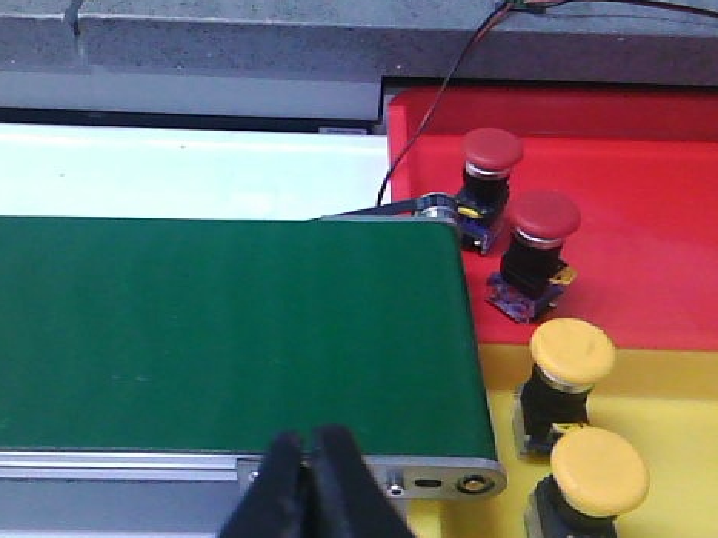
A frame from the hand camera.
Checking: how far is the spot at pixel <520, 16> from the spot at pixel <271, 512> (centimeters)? 51.8 centimeters
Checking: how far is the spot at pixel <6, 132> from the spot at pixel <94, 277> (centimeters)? 27.4 centimeters
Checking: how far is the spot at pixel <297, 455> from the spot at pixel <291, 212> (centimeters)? 43.8 centimeters
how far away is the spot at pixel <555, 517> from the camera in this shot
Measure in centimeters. 33.6 centimeters
